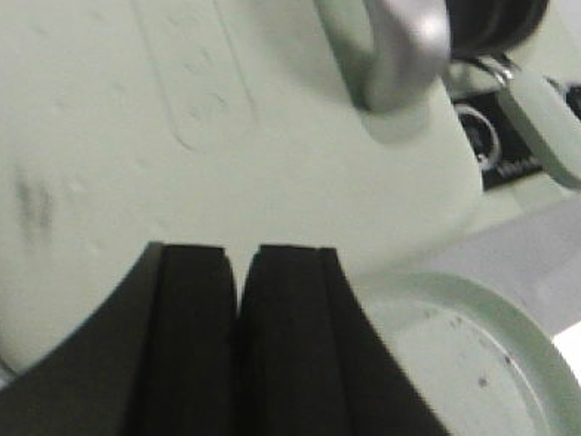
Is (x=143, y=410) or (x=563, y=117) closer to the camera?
(x=143, y=410)

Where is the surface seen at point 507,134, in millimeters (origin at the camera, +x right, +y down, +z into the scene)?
(113, -44, 385)

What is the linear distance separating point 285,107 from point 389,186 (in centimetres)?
4.9

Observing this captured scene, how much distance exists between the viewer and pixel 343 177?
27.2 cm

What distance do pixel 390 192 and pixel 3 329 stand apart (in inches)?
5.63

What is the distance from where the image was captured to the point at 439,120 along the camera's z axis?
291 mm

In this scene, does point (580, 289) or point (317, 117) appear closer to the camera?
point (317, 117)

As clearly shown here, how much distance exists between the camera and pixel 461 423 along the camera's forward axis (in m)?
0.387

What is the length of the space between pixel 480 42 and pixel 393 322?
0.156m

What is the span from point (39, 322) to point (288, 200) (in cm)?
9.4

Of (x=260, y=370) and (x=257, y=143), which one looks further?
(x=257, y=143)

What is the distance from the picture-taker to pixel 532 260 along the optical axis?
451 mm

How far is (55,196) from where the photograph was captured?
0.230 meters

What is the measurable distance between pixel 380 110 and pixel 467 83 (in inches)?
5.03

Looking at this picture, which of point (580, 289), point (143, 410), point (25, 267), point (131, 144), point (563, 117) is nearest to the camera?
point (143, 410)

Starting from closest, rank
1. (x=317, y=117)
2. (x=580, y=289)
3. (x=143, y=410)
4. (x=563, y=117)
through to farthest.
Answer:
(x=143, y=410), (x=317, y=117), (x=563, y=117), (x=580, y=289)

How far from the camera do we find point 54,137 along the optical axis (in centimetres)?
23.3

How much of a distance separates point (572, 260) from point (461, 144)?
209 millimetres

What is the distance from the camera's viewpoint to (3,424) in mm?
71

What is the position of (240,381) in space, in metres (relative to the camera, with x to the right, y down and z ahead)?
(-0.006, 0.020, 0.091)

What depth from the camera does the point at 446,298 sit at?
1.316 ft

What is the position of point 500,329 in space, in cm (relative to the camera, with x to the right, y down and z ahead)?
(11.2, 5.9, 41.1)

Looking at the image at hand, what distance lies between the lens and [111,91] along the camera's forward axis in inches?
9.63
